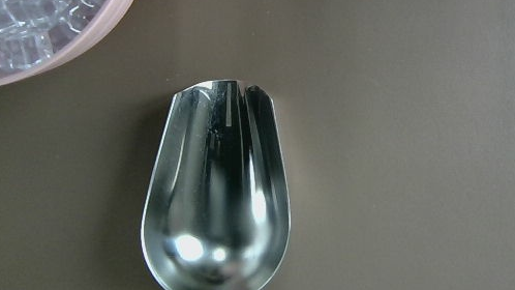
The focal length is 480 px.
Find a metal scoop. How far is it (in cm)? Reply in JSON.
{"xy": [215, 199], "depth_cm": 32.5}
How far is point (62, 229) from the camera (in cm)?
35.1
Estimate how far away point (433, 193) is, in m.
0.346
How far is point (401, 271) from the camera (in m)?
0.346
